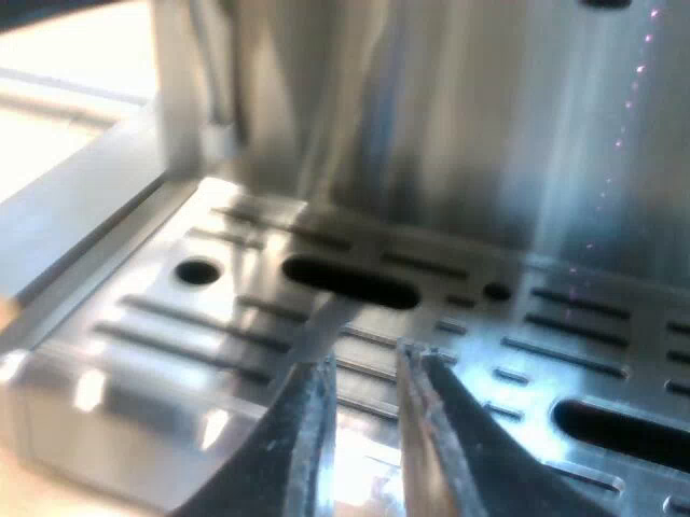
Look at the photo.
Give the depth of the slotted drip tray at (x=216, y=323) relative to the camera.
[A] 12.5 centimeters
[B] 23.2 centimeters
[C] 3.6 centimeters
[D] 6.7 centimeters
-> B
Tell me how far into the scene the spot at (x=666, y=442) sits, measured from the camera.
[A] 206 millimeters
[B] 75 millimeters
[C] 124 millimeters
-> A
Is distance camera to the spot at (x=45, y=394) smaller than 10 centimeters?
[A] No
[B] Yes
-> A
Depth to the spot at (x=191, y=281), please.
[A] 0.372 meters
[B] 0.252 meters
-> B
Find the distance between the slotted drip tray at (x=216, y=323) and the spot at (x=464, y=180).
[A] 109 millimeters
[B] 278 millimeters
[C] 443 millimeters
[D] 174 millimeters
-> A
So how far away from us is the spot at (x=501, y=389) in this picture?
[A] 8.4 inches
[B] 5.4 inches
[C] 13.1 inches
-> A
